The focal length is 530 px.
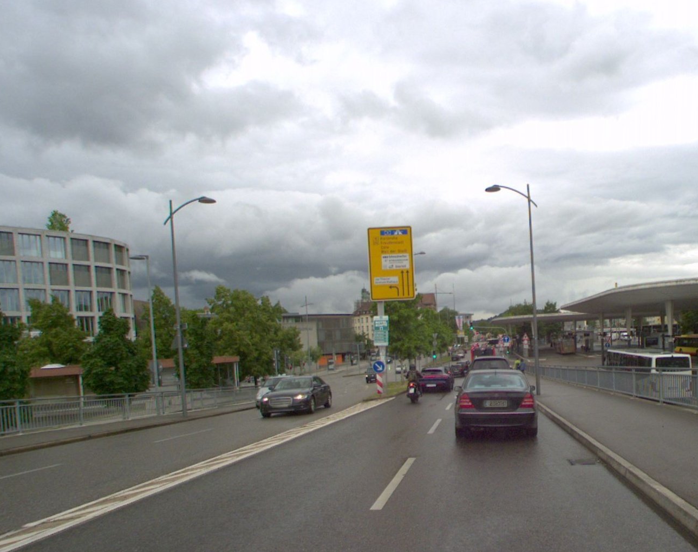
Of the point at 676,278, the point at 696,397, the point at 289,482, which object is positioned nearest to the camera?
the point at 289,482

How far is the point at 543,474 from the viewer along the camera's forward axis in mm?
6318

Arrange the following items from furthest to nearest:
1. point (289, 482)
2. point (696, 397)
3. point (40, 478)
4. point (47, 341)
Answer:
point (47, 341) → point (696, 397) → point (40, 478) → point (289, 482)

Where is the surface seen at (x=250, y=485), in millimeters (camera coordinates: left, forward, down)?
(1241, 7079, 2724)

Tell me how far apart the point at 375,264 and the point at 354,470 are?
20604 mm

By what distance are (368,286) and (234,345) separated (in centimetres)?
3337

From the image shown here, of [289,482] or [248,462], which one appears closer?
[289,482]

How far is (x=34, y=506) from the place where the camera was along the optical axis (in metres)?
7.08

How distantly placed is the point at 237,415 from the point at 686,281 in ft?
90.2

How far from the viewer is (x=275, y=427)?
15.2m

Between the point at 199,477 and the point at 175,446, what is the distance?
211 inches

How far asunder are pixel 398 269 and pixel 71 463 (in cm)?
1854

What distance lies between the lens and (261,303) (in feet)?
224

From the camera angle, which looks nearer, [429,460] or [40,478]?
[429,460]

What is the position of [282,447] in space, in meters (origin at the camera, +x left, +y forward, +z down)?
(1.19, 10.18, 3.23)

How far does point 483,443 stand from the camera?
29.9 feet

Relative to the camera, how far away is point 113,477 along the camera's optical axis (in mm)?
8750

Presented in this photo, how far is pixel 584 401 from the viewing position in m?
14.9

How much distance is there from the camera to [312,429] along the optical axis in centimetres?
1277

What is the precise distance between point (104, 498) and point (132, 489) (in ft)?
1.31

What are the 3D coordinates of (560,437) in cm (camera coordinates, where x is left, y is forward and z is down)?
(-409, 931, 307)

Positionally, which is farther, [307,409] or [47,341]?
[47,341]

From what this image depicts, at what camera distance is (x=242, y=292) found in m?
67.4
